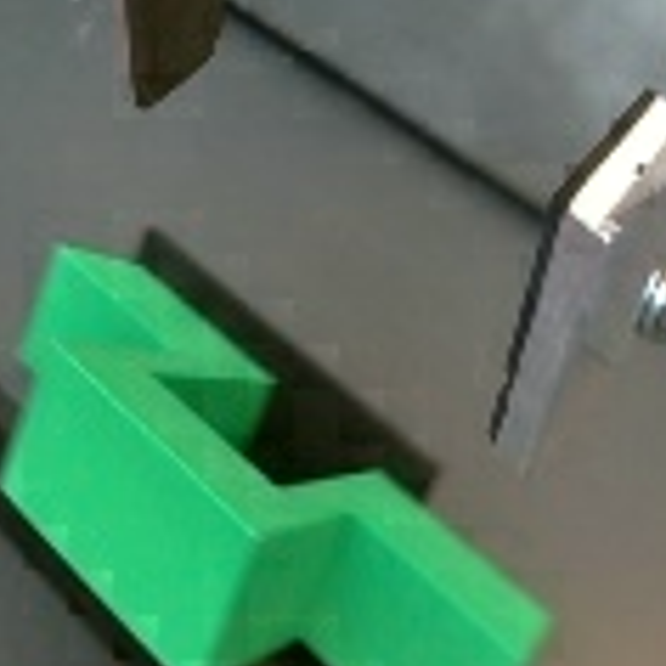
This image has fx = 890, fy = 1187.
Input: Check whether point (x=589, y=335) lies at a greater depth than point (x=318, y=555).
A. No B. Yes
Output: A.
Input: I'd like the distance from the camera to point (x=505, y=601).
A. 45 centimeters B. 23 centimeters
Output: B.
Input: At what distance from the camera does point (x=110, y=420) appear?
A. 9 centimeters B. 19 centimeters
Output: B.
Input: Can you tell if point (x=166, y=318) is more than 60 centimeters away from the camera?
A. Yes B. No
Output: B.
